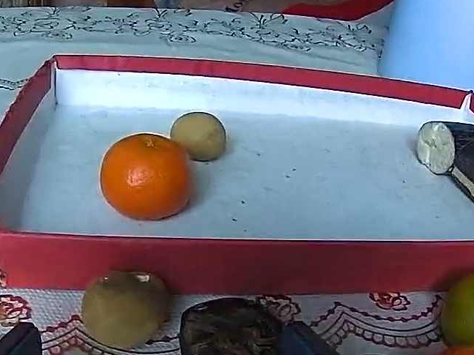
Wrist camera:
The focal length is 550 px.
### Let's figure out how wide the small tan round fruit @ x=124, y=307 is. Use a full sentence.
A gripper closing on the small tan round fruit @ x=124, y=307 needs an opening of about 1.2 inches.

